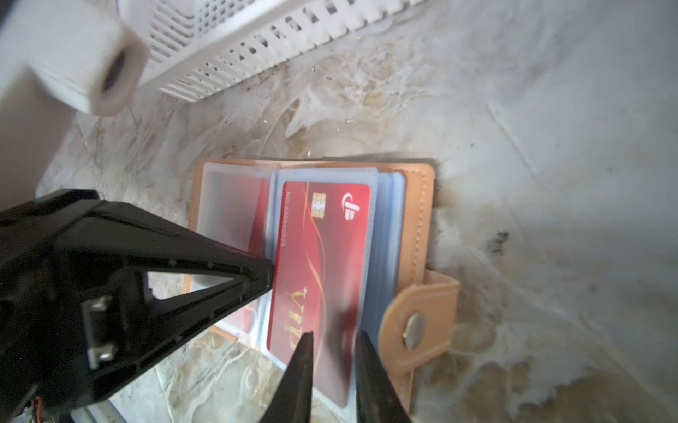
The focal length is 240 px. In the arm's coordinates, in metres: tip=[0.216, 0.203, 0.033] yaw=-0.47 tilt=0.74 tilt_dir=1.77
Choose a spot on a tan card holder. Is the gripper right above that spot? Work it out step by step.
Tan card holder: pixel (418, 219)
Going straight down, the gripper lands at: (343, 339)
Error right in the image ≈ 0.031 m
Error up in the image ≈ 0.047 m
Image right, in the arm's axes = (cos(yaw), sin(yaw)) = (cos(-0.47), sin(-0.47)) = (0.892, -0.453)
Image up, in the arm's axes = (-sin(yaw), cos(yaw)) = (0.453, 0.892)
Move = error right · image right + error up · image up = 0.031 · (0.892, -0.453) + 0.047 · (0.453, 0.892) = (0.049, 0.028) m
New position = tip + move = (0.216, 0.203) + (0.049, 0.028) = (0.265, 0.231) m
Length of the move = √(0.049² + 0.028²) = 0.056 m
Lined up (within 0.02 m)? 0.056 ≥ 0.02, so no
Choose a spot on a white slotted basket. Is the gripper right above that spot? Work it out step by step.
White slotted basket: pixel (256, 47)
Going straight down, the gripper lands at: (343, 339)
Error right in the image ≈ -0.042 m
Error up in the image ≈ 0.129 m
Image right, in the arm's axes = (cos(yaw), sin(yaw)) = (cos(-0.47), sin(-0.47)) = (0.892, -0.453)
Image up, in the arm's axes = (-sin(yaw), cos(yaw)) = (0.453, 0.892)
Move = error right · image right + error up · image up = -0.042 · (0.892, -0.453) + 0.129 · (0.453, 0.892) = (0.021, 0.134) m
New position = tip + move = (0.216, 0.203) + (0.021, 0.134) = (0.237, 0.337) m
Length of the move = √(0.021² + 0.134²) = 0.136 m
Lined up (within 0.02 m)? 0.136 ≥ 0.02, so no
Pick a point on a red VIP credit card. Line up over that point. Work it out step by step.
Red VIP credit card: pixel (323, 249)
Going straight down, the gripper lands at: (343, 339)
Error right in the image ≈ -0.010 m
Error up in the image ≈ 0.035 m
Image right, in the arm's axes = (cos(yaw), sin(yaw)) = (cos(-0.47), sin(-0.47)) = (0.892, -0.453)
Image up, in the arm's axes = (-sin(yaw), cos(yaw)) = (0.453, 0.892)
Move = error right · image right + error up · image up = -0.010 · (0.892, -0.453) + 0.035 · (0.453, 0.892) = (0.007, 0.036) m
New position = tip + move = (0.216, 0.203) + (0.007, 0.036) = (0.223, 0.239) m
Length of the move = √(0.007² + 0.036²) = 0.037 m
Lined up before moving (within 0.02 m)? 0.037 ≥ 0.02, so no
